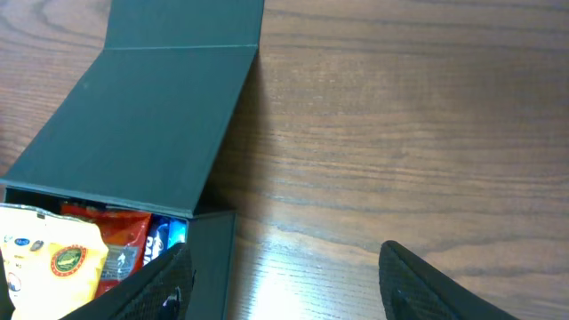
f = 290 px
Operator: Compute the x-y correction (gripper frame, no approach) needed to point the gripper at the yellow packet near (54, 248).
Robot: 18.8 cm left and 9.4 cm down
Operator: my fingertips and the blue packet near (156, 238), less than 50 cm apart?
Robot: yes
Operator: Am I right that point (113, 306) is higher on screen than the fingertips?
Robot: no
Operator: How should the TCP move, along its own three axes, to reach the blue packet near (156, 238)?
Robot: 11.5 cm left, 10.5 cm down and 13.7 cm forward
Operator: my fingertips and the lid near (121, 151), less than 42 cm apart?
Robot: yes
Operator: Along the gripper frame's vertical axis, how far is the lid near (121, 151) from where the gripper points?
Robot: 2.9 cm down
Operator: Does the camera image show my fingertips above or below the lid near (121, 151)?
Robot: below
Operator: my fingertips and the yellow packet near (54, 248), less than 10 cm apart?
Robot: no
